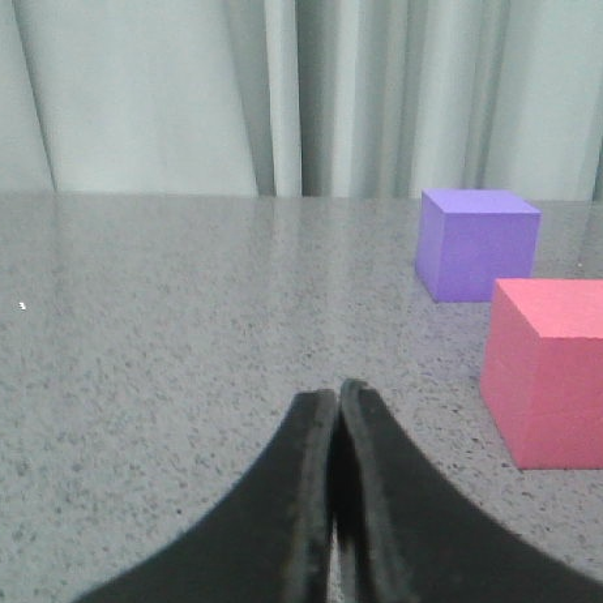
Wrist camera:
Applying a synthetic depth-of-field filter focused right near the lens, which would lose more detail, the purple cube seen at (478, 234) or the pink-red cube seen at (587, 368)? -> the purple cube
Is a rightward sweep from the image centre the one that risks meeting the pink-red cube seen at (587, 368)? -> yes
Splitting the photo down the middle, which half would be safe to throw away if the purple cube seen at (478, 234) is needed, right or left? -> left
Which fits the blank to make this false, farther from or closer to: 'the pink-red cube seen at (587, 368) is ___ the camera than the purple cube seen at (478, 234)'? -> farther from
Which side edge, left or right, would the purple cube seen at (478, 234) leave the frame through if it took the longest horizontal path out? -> left
